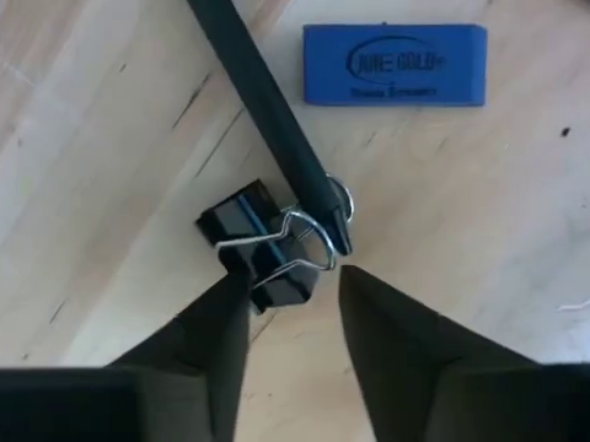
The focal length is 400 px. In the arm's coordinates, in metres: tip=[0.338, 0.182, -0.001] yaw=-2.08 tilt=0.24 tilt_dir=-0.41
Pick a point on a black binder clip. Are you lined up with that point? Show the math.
Black binder clip: pixel (266, 246)
Going straight down, the gripper lands at: (304, 290)
Gap right in the image ≈ -0.010 m
Gap up in the image ≈ 0.013 m
Image right, in the arm's axes = (cos(yaw), sin(yaw)) = (cos(-2.08), sin(-2.08)) = (-0.487, -0.873)
Image up, in the arm's axes = (-sin(yaw), cos(yaw)) = (0.873, -0.487)
Move = gap right × image right + gap up × image up = -0.010 × (-0.487, -0.873) + 0.013 × (0.873, -0.487) = (0.016, 0.002) m
Goal = tip + move = (0.338, 0.182) + (0.016, 0.002) = (0.354, 0.184) m
Length of the move = √(0.016² + 0.002²) = 0.016 m
Lined up (within 0.02 m)? 0.016 < 0.02, so yes
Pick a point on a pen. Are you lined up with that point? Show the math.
Pen: pixel (261, 85)
Going straight down, the gripper lands at: (304, 290)
Gap right in the image ≈ -0.012 m
Gap up in the image ≈ 0.053 m
Image right, in the arm's axes = (cos(yaw), sin(yaw)) = (cos(-2.08), sin(-2.08)) = (-0.487, -0.873)
Image up, in the arm's axes = (-sin(yaw), cos(yaw)) = (0.873, -0.487)
Move = gap right × image right + gap up × image up = -0.012 × (-0.487, -0.873) + 0.053 × (0.873, -0.487) = (0.052, -0.015) m
Goal = tip + move = (0.338, 0.182) + (0.052, -0.015) = (0.390, 0.167) m
Length of the move = √(0.052² + (-0.015)²) = 0.054 m
Lined up (within 0.02 m)? 0.054 ≥ 0.02, so no
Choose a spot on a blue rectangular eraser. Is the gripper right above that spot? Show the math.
Blue rectangular eraser: pixel (393, 64)
Going straight down, the gripper lands at: (304, 290)
Gap right in the image ≈ 0.021 m
Gap up in the image ≈ 0.059 m
Image right, in the arm's axes = (cos(yaw), sin(yaw)) = (cos(-2.08), sin(-2.08)) = (-0.487, -0.873)
Image up, in the arm's axes = (-sin(yaw), cos(yaw)) = (0.873, -0.487)
Move = gap right × image right + gap up × image up = 0.021 × (-0.487, -0.873) + 0.059 × (0.873, -0.487) = (0.041, -0.047) m
Goal = tip + move = (0.338, 0.182) + (0.041, -0.047) = (0.379, 0.135) m
Length of the move = √(0.041² + (-0.047)²) = 0.062 m
Lined up (within 0.02 m)? 0.062 ≥ 0.02, so no
